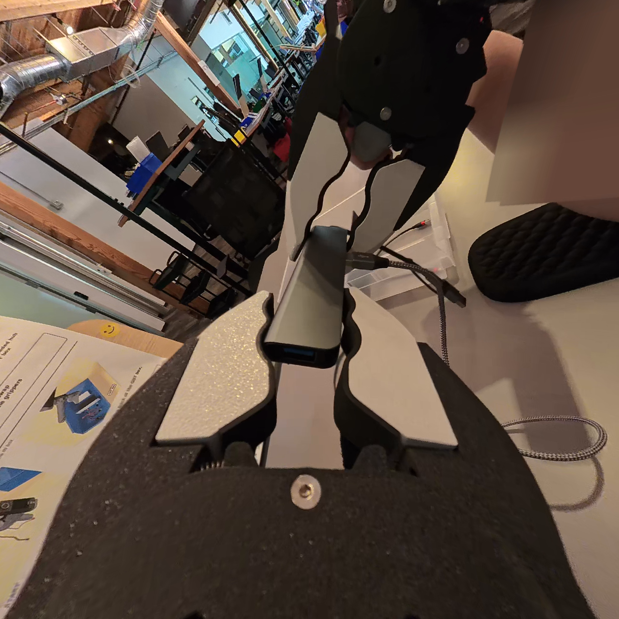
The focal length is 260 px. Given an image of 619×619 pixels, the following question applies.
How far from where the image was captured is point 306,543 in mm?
43

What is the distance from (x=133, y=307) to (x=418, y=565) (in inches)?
180.82

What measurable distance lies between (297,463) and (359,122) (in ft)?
1.417

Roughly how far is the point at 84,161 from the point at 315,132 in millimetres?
6514

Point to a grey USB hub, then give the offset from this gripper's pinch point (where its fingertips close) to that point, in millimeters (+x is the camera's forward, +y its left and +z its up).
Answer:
(315, 278), offset (-15, -4, 7)

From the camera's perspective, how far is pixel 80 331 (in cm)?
38.4

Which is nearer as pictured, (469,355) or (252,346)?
(252,346)

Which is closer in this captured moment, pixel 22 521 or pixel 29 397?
pixel 22 521

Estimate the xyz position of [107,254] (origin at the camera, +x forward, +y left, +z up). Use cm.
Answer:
(253.8, 197.4, 53.4)

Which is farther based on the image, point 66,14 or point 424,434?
point 66,14

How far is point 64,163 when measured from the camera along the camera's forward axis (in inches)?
171.67

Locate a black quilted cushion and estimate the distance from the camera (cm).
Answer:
(542, 254), 30.8 cm

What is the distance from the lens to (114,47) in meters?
3.869

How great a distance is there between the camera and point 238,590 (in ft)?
0.126

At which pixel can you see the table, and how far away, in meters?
[502, 368], 0.292 meters

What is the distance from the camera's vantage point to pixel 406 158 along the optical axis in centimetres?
15.6

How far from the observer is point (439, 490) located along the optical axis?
0.050 meters

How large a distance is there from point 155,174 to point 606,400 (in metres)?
2.515

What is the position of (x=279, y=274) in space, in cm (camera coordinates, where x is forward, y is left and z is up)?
(79.3, 9.2, 10.7)

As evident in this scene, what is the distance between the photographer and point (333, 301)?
0.115 metres

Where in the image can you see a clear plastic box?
(418, 254)
